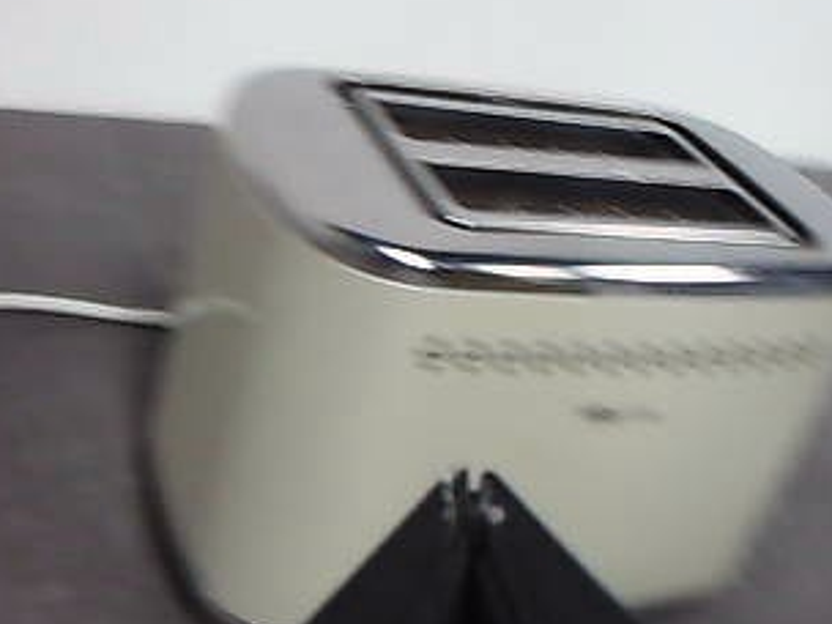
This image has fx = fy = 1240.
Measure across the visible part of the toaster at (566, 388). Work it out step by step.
Actual size ≈ 25.0 cm
Edge pixels: (171, 339), (817, 419)
Size in pixels = √((817 − 171)² + (419 − 339)²) = 651 px
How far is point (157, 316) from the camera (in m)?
0.620
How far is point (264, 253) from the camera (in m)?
0.390
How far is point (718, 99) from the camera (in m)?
1.041
